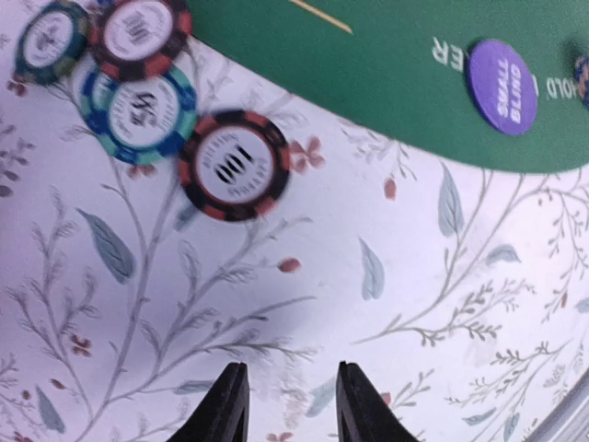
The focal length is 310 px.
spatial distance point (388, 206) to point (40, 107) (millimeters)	153
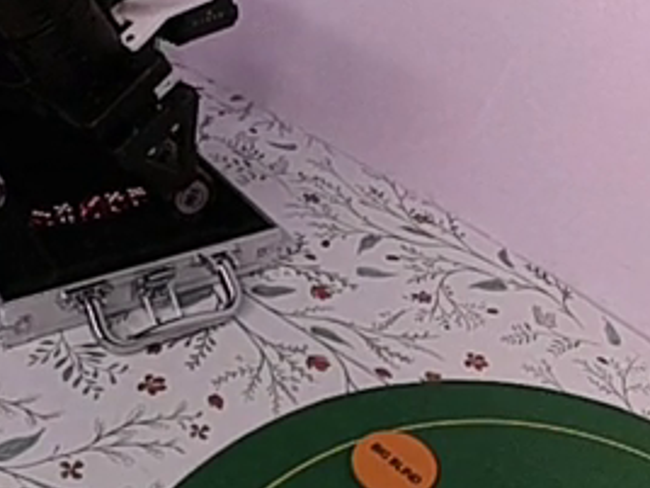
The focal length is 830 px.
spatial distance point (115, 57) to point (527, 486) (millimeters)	347
